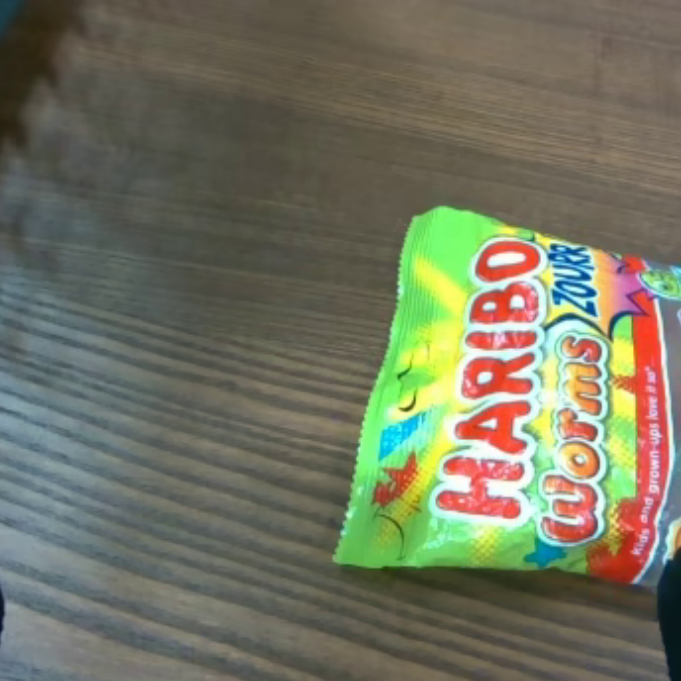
(1) If I wanted my jaws lined up with the green-and-red packet, how far would I slide sideways (cm)? A rough figure will do. Use signs: + is right.
Solution: 9
(2) How far must I push the gripper forward so the fingertips line up with the green-and-red packet (cm)? A rough figure will do.
Solution: 9
